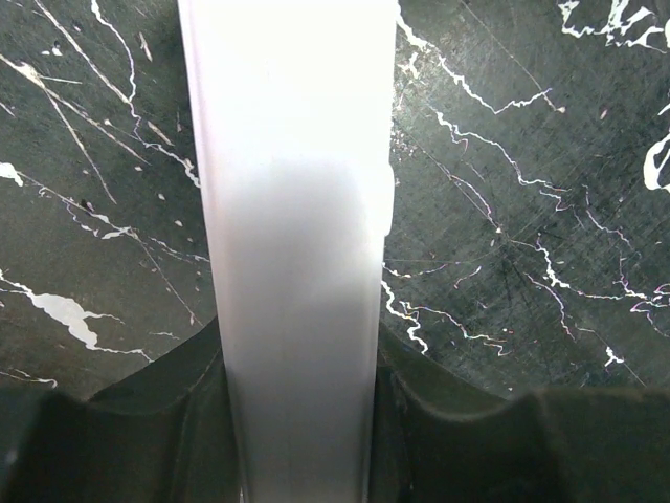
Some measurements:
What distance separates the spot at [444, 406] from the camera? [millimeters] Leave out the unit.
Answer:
68
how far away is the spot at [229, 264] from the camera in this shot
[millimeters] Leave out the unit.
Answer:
83
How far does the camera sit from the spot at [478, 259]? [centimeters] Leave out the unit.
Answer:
18.5
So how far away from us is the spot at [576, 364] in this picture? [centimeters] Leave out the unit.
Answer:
22.6
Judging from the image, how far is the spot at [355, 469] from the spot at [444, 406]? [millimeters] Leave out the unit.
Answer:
43
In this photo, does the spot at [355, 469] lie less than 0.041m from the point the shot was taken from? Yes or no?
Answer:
no
